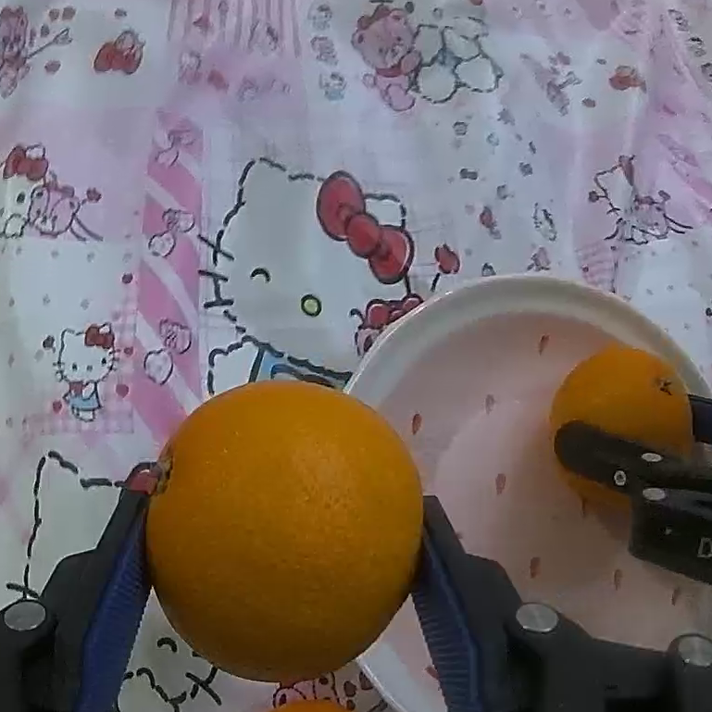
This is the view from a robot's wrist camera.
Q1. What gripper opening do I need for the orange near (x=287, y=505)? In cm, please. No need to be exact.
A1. It measures about 5 cm.

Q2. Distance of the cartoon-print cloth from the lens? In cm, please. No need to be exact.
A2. About 28 cm.

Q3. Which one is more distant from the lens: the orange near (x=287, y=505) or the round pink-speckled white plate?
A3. My answer is the round pink-speckled white plate.

